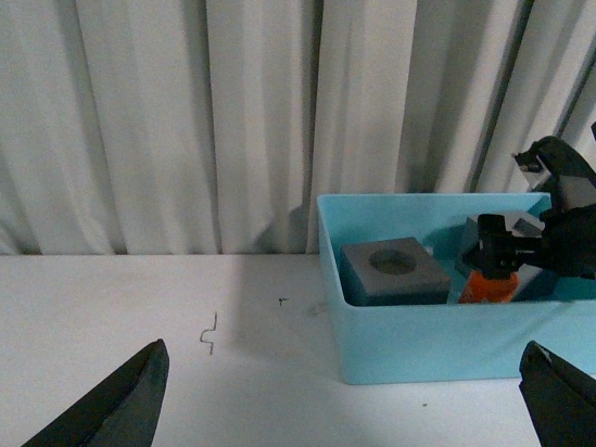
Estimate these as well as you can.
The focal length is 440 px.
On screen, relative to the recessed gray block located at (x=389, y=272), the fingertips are lower.
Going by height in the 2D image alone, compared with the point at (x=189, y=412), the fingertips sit higher.
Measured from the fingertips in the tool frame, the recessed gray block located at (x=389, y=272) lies 9.0 cm right, 17.6 cm down and 30.9 cm forward.
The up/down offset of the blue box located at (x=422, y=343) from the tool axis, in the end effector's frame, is 19.5 cm down.
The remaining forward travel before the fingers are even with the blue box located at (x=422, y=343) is 22.1 cm.
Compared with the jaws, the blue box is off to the right.
